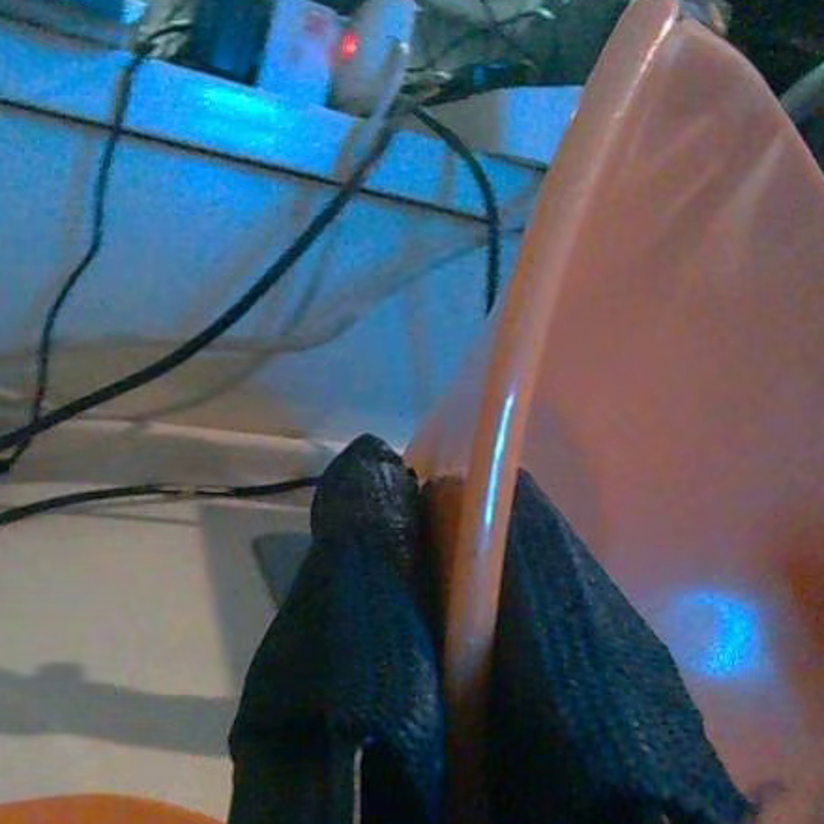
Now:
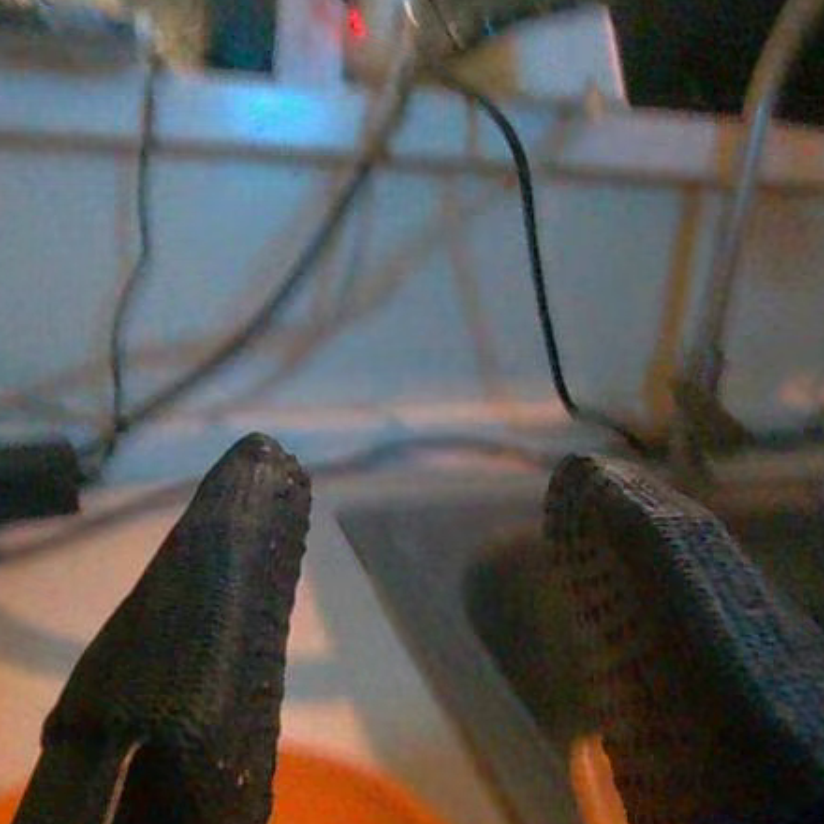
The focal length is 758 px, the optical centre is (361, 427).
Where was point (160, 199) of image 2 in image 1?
[120, 189]
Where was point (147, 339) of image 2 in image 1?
[81, 330]
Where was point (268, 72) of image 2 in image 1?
[253, 79]
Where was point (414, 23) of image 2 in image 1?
[407, 63]
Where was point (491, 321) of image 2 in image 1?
[436, 367]
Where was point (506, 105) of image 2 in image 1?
[485, 160]
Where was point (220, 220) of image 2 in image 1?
[179, 221]
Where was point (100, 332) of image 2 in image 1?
[32, 316]
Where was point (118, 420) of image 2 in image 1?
[38, 412]
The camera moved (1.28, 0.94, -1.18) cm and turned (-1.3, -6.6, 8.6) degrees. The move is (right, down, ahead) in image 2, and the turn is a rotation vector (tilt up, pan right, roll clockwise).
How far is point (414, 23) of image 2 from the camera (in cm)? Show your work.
Match in image 1: (407, 63)
Lens distortion: small
With the camera's turn undone = (407, 63) rotated by (1.3, 6.6, -8.6) degrees = (438, 29)
Disparity in x = 438 - 414 = 24 px
Pixels from centre = 438 - 361 = 77 px
Depth = (focal length * move right - pixels from centre * move ahead) / disparity = (758 * 1.28 - 77 * (-1.18)) / 24 = (970.24 - (-90.86)) / 24 = 1061.1 / 24 = 44.2 cm
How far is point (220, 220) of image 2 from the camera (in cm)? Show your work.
Match in image 1: (179, 221)
Lens distortion: small
With the camera's turn undone = (179, 221) rotated by (1.3, 6.6, -8.6) degrees = (239, 230)
Disparity in x = 239 - 220 = 19 px
Pixels from centre = 239 - 361 = -122 px
Depth = (focal length * move right - pixels from centre * move ahead) / disparity = (758 * 1.28 - (-122) * (-1.18)) / 19 = (970.24 - 143.96) / 19 = 826.28 / 19 = 43.5 cm
